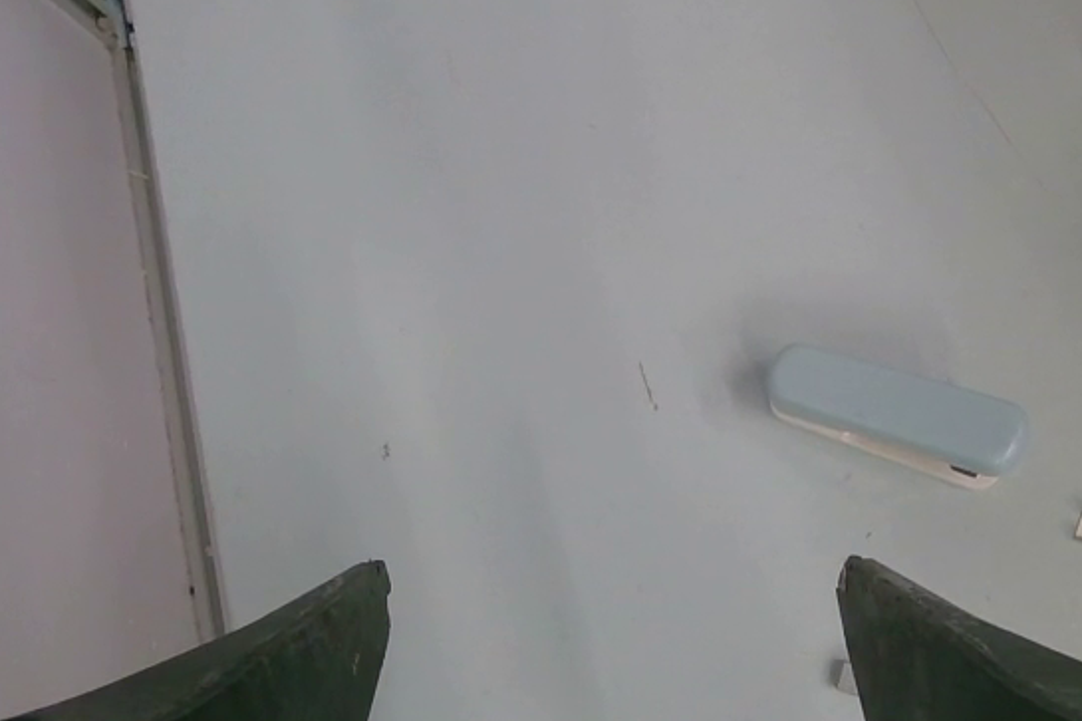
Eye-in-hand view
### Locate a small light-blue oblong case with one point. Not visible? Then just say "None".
(896, 412)

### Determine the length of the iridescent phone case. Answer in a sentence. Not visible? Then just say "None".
None

